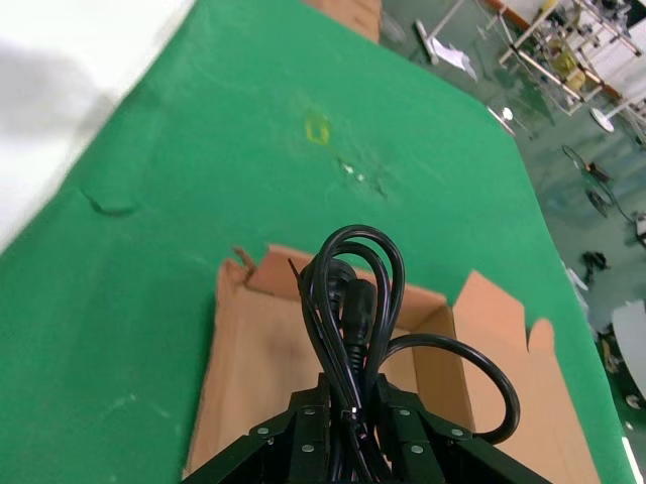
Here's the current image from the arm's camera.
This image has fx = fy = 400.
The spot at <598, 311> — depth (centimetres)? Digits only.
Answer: 231.8
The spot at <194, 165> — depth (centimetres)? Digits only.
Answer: 36.7
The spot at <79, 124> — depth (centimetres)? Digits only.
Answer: 33.0
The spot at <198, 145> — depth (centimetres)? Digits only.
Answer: 38.1
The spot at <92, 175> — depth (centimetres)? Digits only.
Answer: 28.7
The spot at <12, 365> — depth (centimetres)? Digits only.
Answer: 22.6
